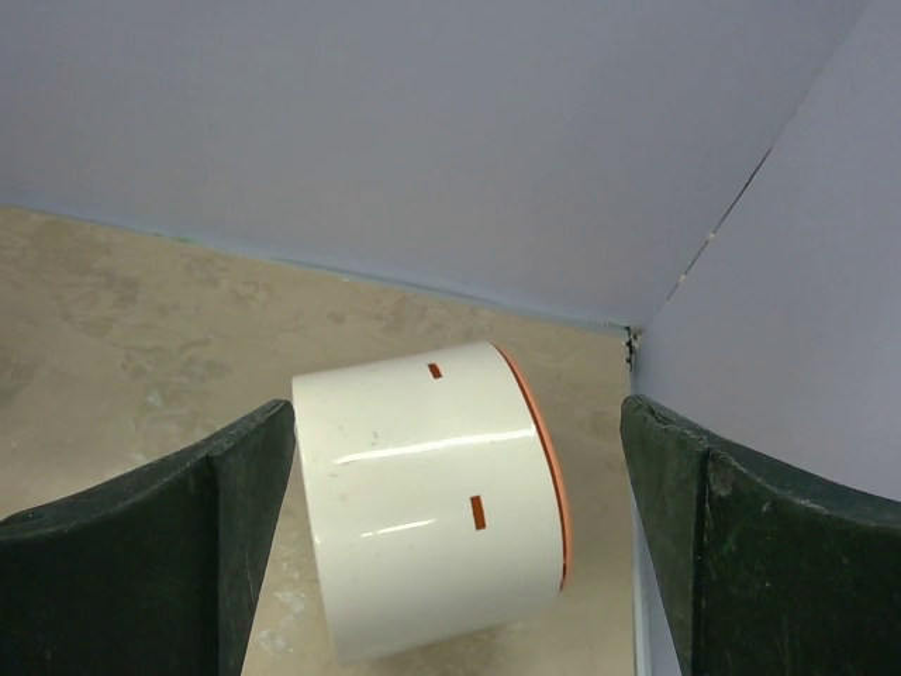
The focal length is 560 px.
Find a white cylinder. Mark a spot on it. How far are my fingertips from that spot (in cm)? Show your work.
Where the fingertips would meet: pixel (455, 404), depth ≈ 15.0 cm
White cylinder: pixel (437, 499), depth ≈ 36.5 cm
Ahead = object depth - fingertip depth = 36.5 - 15.0 = 21.5 cm
Right of the fingertips ≈ -1.4 cm
Down from the fingertips ≈ 8.6 cm
Straight-line distance = √(ahead² + right² + down²) = √(21.5² + (-1.4)² + 8.6²) = 23.2 cm
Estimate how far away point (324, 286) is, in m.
0.771
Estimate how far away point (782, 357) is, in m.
0.487
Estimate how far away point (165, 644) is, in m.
0.085
